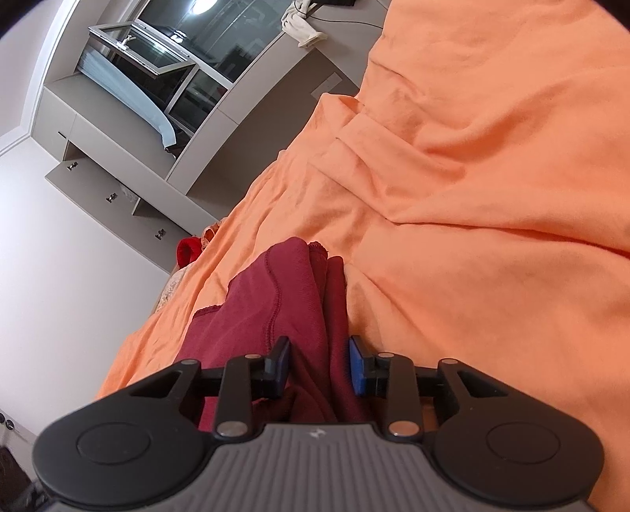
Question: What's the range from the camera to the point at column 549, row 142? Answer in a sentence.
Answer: The distance between the camera and the point at column 549, row 142 comes out to 4.1 in.

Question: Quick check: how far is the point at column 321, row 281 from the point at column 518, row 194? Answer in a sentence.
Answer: The distance separating the point at column 321, row 281 and the point at column 518, row 194 is roughly 4.5 in.

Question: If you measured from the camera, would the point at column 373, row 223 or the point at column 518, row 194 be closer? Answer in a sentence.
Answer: Of the point at column 373, row 223 and the point at column 518, row 194, the lower depth value goes to the point at column 518, row 194.

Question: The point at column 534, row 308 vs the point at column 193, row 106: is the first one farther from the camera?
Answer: no

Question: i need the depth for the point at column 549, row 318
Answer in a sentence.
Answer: The depth of the point at column 549, row 318 is 3.3 in.

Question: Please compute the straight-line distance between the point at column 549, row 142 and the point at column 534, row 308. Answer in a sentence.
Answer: Taking depth into account, the point at column 549, row 142 and the point at column 534, row 308 are 3.5 in apart.

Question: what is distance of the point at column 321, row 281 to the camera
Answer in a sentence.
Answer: The estimated depth of the point at column 321, row 281 from the camera is 6.5 in.

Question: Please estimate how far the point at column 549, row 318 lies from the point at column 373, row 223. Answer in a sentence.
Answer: A string stretched from the point at column 549, row 318 to the point at column 373, row 223 would measure 7.0 in.

